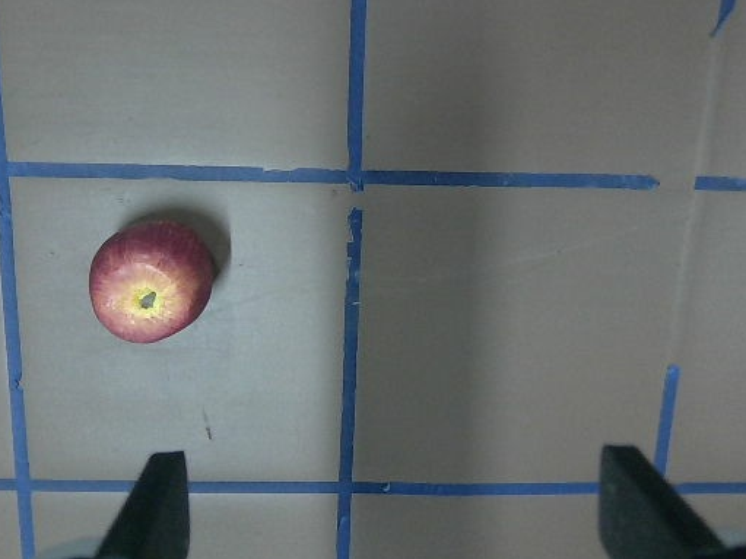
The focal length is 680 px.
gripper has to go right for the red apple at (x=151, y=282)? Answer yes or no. no
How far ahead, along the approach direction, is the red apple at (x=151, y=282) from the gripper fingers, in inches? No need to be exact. 10
